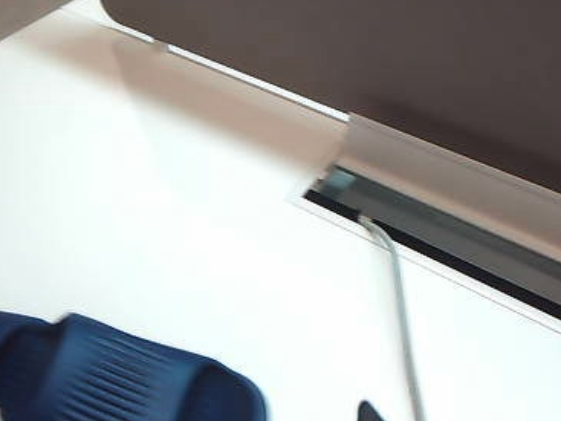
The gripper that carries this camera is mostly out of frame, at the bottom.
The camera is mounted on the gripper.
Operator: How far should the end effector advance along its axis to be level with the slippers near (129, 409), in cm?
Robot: 22.9 cm.
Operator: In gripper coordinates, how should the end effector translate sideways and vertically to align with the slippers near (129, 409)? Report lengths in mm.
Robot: Left by 69 mm / down by 301 mm.
